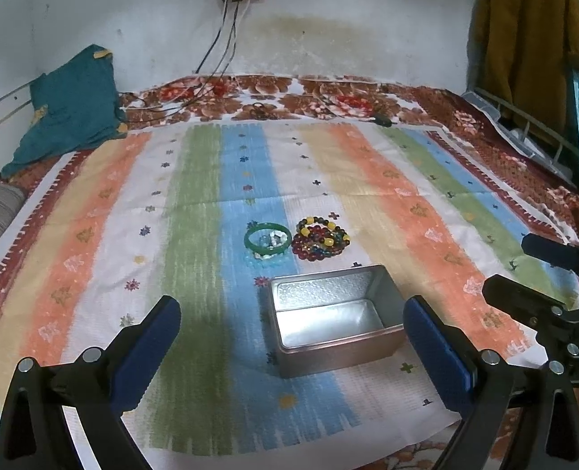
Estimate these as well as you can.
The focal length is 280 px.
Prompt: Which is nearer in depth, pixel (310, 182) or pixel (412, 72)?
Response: pixel (310, 182)

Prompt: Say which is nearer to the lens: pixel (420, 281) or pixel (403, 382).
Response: pixel (403, 382)

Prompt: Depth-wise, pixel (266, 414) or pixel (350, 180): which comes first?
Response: pixel (266, 414)

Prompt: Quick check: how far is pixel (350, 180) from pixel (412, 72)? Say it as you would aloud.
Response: thirty-six inches

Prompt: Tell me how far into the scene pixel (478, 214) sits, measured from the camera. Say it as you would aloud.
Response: twenty-one inches

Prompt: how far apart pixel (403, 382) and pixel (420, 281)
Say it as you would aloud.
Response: seven inches

